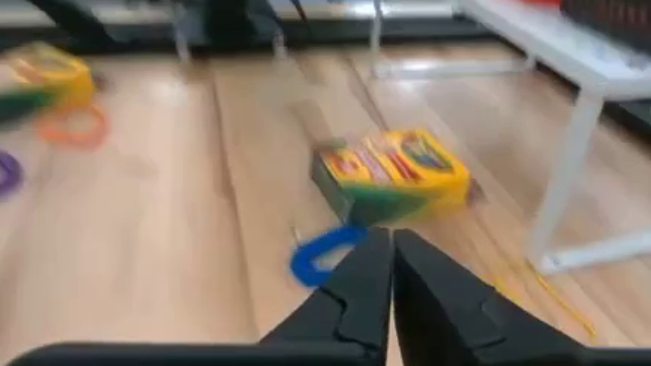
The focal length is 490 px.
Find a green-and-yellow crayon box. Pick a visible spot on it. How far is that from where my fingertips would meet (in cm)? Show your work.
Where the fingertips would meet: at (399, 246), depth: about 10.9 cm
Green-and-yellow crayon box: at (390, 176), depth: about 33.8 cm
Forward = object depth - fingertip depth = 33.8 - 10.9 = 22.9 cm
Right of the fingertips: about 1.6 cm
Down from the fingertips: about -1.0 cm
Distance = sqrt(forward^2 + right^2 + down^2) = sqrt(22.9^2 + 1.6^2 + (-1.0)^2) = 23.0 cm
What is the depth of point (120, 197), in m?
0.34
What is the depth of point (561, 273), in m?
0.31
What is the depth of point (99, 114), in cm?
43.1
